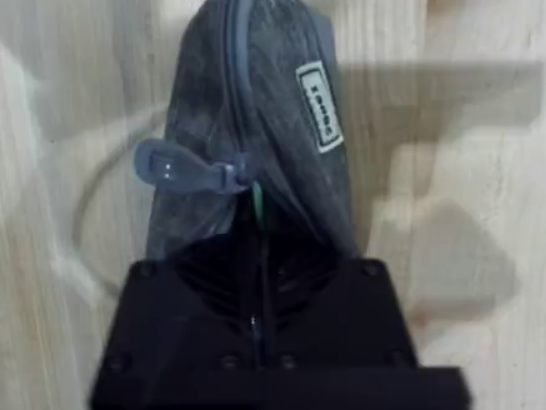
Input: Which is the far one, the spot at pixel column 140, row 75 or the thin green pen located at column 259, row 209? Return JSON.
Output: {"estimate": "spot at pixel column 140, row 75"}
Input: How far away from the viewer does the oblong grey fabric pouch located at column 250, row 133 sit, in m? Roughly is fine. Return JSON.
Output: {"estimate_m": 0.18}
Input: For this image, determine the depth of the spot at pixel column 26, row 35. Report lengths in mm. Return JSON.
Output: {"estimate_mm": 243}
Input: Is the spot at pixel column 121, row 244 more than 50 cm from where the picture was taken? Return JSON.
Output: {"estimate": false}
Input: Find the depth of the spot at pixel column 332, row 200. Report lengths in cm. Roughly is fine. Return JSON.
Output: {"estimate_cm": 19}
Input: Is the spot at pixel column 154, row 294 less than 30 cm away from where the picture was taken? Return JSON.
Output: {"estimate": true}
